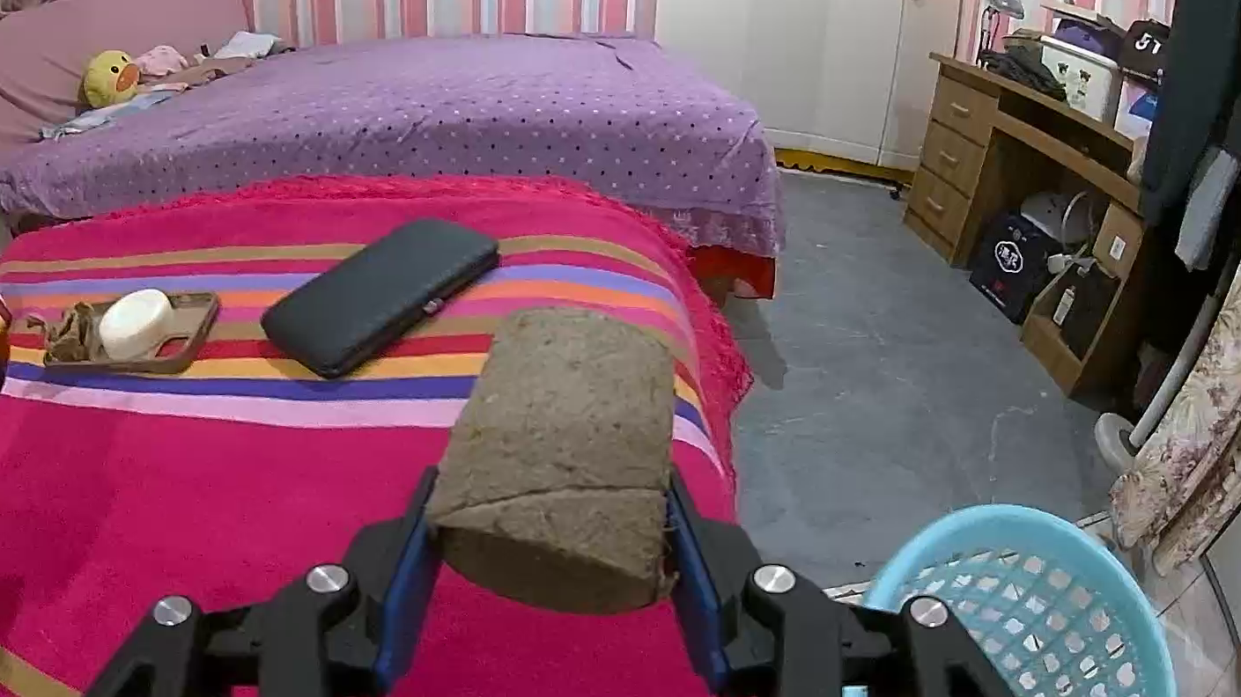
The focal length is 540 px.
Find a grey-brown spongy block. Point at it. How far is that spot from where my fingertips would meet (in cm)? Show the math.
Where the fingertips would meet: at (552, 484), depth ≈ 12.9 cm
Grey-brown spongy block: at (565, 451), depth ≈ 10.0 cm
Ahead = object depth - fingertip depth = 10.0 - 12.9 = -2.9 cm
Right of the fingertips ≈ 0.2 cm
Down from the fingertips ≈ -1.5 cm
Total distance = √(ahead² + right² + down²) = √((-2.9)² + 0.2² + (-1.5)²) = 3.3 cm
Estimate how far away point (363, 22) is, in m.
2.476
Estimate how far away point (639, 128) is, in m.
0.927
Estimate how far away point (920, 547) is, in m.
0.194
